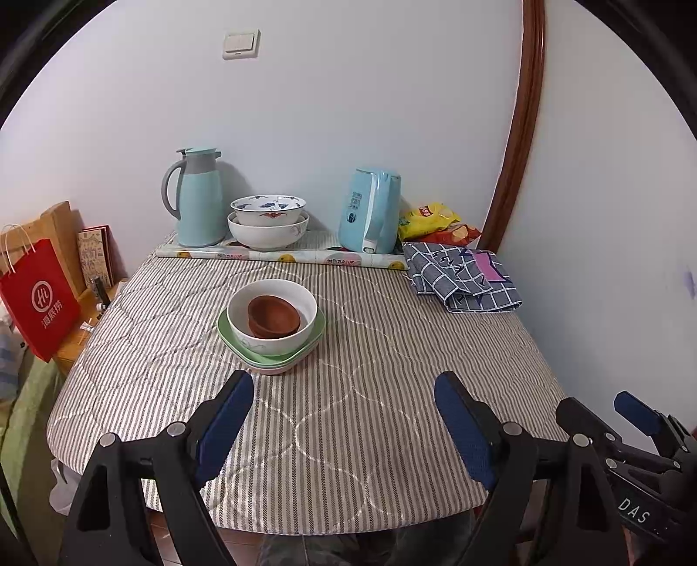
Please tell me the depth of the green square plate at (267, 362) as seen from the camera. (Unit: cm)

~32.4 centimetres.

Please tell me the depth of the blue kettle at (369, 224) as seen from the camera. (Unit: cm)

~54.0 centimetres.

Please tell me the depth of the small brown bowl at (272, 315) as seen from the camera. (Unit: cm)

~36.0 centimetres.

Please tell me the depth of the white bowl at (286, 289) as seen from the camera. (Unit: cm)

~38.9 centimetres.

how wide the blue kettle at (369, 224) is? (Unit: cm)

~12.7 centimetres.

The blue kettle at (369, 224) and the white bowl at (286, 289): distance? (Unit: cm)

~24.8 centimetres.

